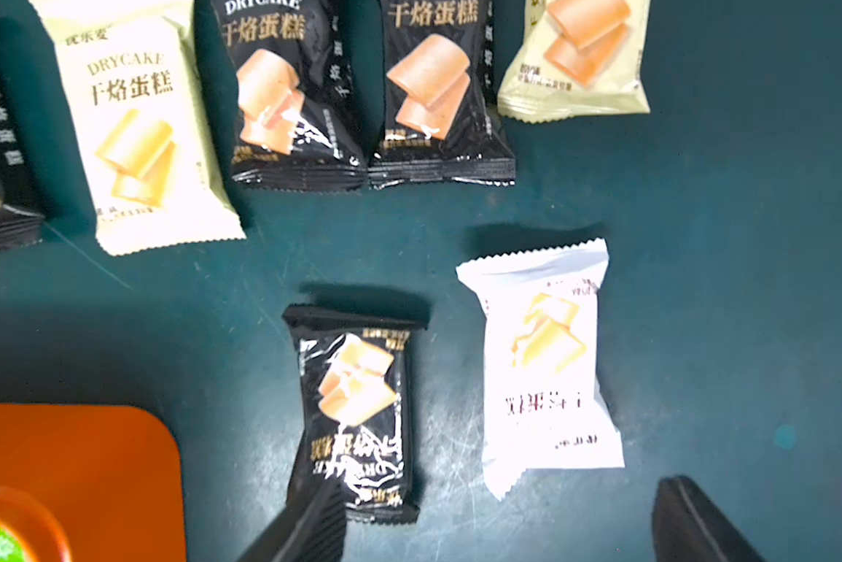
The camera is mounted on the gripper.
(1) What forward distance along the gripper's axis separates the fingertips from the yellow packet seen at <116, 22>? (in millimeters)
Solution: 128 millimeters
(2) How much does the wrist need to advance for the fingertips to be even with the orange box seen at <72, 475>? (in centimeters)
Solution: 5.1 centimeters
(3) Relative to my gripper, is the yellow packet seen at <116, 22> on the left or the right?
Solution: Left
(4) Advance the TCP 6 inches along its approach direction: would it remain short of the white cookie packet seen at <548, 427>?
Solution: No
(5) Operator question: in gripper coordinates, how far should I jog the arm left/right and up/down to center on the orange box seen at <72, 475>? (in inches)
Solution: Left by 5.4 inches; down by 2.1 inches
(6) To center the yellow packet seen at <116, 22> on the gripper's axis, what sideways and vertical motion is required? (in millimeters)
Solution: Left by 132 millimeters; up by 74 millimeters
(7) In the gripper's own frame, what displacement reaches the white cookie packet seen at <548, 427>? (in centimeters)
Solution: Right by 2.7 centimeters; down by 5.9 centimeters; forward by 7.9 centimeters
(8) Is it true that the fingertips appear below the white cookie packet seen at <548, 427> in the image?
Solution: Yes
